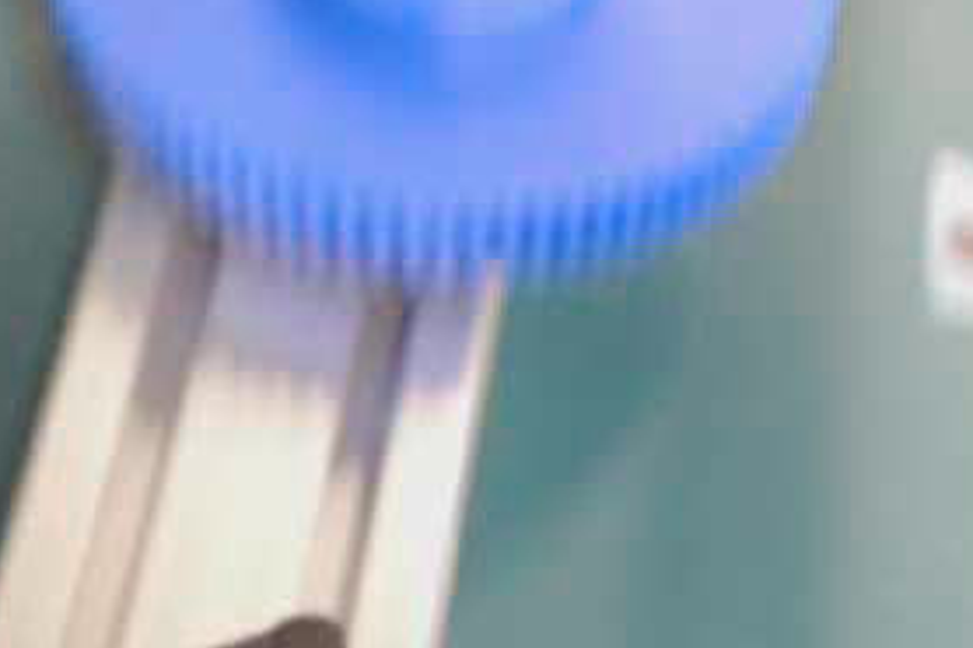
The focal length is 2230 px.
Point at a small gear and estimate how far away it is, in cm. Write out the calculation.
Position in the image: (411, 61)
Endpoints: (61, 22), (834, 22)
Size in the image = 834 - 61 = 773 px
Physical size ~ 12.0 cm
Depth = focal length * physical size / size in the image = 2230 * 12.0 / 773 = 34.6 cm
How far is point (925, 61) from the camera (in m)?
0.440
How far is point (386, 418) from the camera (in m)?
0.349
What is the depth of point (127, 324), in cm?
34.5
